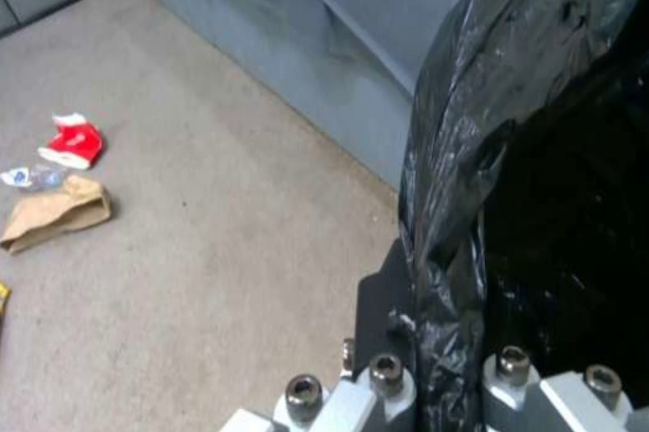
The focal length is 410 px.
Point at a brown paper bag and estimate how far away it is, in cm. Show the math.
Location: (78, 205)
Edges: (7, 226), (106, 191)
Size in the image = sqrt((106 - 7)^2 + (226 - 191)^2) = 105 px
Actual size ≈ 18.2 cm
Depth = focal length * actual size / size in the image = 410 * 18.2 / 105 = 71.1 cm
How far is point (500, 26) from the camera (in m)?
0.115
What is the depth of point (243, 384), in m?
0.546
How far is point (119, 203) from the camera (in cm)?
78.1
